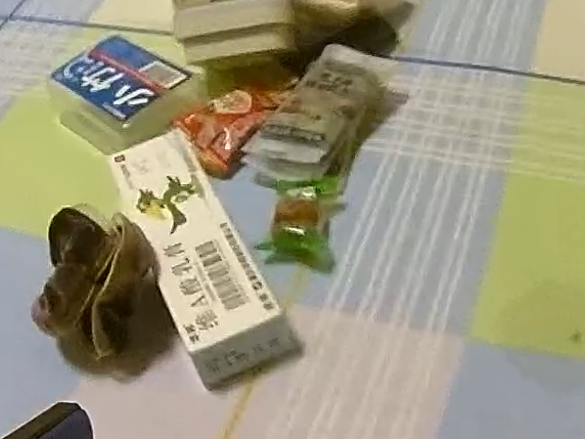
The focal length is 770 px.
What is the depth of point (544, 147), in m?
0.370
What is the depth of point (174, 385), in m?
0.300
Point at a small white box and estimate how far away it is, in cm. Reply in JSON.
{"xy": [230, 321], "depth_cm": 28.5}
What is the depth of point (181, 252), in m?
0.310
